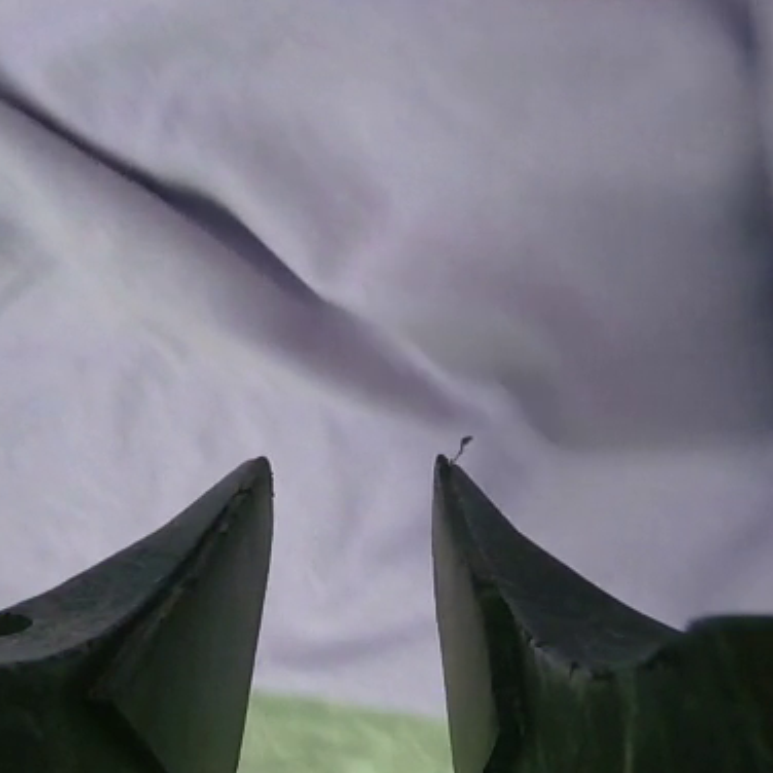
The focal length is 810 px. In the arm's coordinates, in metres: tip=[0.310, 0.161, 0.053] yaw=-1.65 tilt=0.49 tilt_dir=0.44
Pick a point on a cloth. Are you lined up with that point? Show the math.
Cloth: pixel (112, 198)
Going straight down, the gripper lands at: (401, 388)
Offset right in the image ≈ -0.055 m
Offset up in the image ≈ 0.045 m
Image right, in the arm's axes = (cos(yaw), sin(yaw)) = (cos(-1.65), sin(-1.65)) = (-0.079, -0.997)
Image up, in the arm's axes = (-sin(yaw), cos(yaw)) = (0.997, -0.079)
Move = offset right × image right + offset up × image up = -0.055 × (-0.079, -0.997) + 0.045 × (0.997, -0.079) = (0.049, 0.051) m
Goal = tip + move = (0.310, 0.161) + (0.049, 0.051) = (0.359, 0.212) m
Distance to move = √(0.049² + 0.051²) = 0.071 m
Lined up (within 0.02 m)? 0.071 ≥ 0.02, so no
